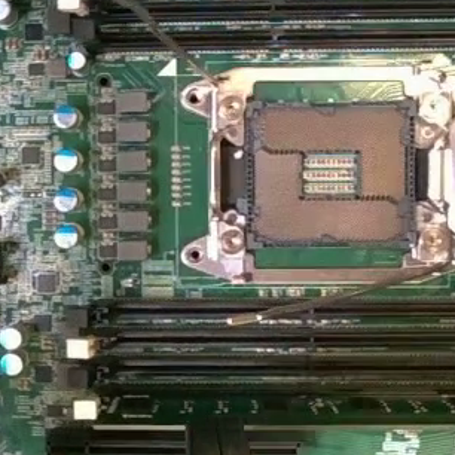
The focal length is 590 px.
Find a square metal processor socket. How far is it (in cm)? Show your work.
Position in the image: (332, 164)
Edges: (249, 173), (414, 173)
Size in the image = 414 − 249 = 165 px
Actual size ≈ 5.8 cm
Depth = focal length × actual size / size in the image = 590 × 5.8 / 165 = 20.7 cm
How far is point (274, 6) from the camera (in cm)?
20.3
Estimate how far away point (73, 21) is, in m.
0.191
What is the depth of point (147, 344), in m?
0.208
